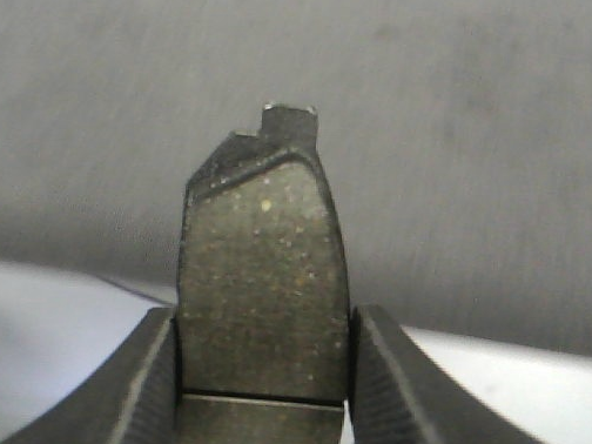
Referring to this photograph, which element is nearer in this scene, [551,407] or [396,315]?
[396,315]

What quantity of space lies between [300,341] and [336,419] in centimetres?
1.8

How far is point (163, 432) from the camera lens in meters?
0.104

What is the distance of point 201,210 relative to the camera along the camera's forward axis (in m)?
0.105

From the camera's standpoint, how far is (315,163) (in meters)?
0.110

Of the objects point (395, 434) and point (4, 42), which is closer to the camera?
point (395, 434)

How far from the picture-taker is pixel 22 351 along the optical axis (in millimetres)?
993

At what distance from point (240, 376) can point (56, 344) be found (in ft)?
3.272

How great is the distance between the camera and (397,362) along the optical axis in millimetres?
94

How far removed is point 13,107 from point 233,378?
249mm

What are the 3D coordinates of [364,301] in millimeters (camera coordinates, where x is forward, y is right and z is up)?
(284, 33, -38)

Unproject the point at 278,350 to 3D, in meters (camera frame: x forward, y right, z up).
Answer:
(0.112, -0.003, -0.025)

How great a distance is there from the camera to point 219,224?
0.106 m

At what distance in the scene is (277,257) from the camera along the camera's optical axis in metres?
0.108

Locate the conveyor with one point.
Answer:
(418, 71)

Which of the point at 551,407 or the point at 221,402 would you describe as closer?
the point at 221,402

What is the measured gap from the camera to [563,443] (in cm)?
107.4

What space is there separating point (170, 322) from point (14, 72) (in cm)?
25.6
